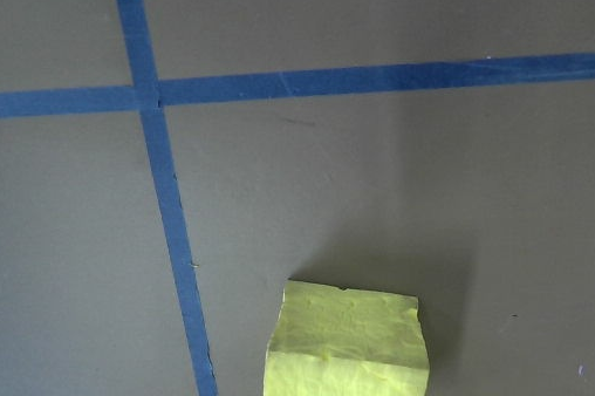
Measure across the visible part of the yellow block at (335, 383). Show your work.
Real size ≈ 6.0 cm
Edges: (264, 374), (424, 395)
Size in pixels = √((424 − 264)² + (395 − 374)²) = 161 px
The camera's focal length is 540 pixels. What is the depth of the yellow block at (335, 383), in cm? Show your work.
Depth = focal length × real size ÷ size in pixels = 540 × 6.0 ÷ 161 = 20.1 cm
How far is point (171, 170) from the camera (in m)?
0.222
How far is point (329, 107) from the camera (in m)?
0.209
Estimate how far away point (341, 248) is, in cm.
23.4
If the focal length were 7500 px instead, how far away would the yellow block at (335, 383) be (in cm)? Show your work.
Depth = focal length × real size ÷ size in pixels = 7500 × 6.0 ÷ 161 = 279.5 cm
